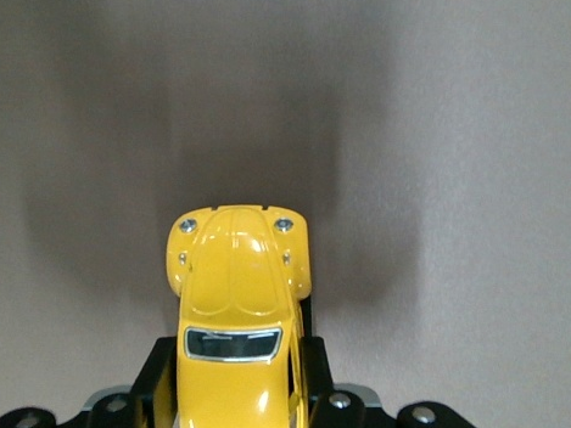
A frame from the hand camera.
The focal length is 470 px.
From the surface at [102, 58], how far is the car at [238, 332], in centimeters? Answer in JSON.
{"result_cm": 9.9}
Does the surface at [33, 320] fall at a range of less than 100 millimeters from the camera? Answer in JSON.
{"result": false}
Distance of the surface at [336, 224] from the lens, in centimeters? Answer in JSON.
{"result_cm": 16.0}
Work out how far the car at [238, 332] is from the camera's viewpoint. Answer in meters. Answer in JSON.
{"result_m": 0.130}
